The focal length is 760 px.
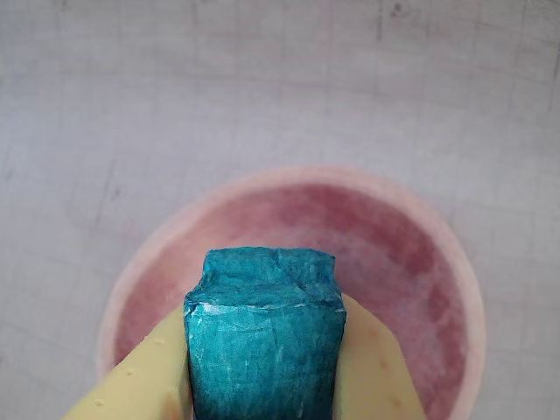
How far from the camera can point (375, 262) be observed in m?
0.223

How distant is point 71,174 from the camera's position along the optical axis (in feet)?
0.798

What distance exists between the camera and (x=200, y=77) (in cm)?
24.0

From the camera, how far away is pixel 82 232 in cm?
24.0

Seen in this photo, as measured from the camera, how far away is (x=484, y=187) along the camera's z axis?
227 mm

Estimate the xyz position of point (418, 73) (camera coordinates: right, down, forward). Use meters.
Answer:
(0.042, -0.039, 0.230)

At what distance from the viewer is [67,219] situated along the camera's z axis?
241mm

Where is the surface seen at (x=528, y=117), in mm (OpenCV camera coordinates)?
(74, -25, 226)

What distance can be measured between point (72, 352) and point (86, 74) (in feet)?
0.292

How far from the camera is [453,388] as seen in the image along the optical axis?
215mm

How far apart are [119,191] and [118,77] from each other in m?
0.037

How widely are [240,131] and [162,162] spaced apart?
0.087 feet

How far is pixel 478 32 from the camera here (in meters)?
0.227

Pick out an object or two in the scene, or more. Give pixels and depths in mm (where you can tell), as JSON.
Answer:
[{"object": "bowl", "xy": [394, 254], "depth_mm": 222}, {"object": "blue block", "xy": [264, 341]}]

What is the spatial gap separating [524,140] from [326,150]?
59mm
